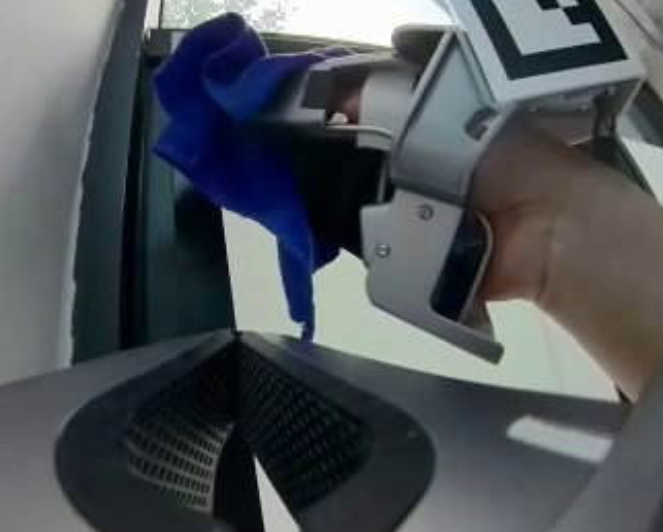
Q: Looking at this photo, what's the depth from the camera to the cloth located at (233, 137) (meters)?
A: The camera is 0.145m from the cloth located at (233, 137).
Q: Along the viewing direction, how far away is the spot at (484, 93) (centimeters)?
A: The camera is 10.3cm from the spot at (484, 93).
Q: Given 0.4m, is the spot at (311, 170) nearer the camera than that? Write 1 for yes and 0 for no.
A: 1
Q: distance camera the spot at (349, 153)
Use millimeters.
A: 153mm, roughly.
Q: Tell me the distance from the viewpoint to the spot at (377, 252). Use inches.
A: Roughly 5.3in from the viewpoint.
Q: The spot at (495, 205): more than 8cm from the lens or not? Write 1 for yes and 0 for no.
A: 1
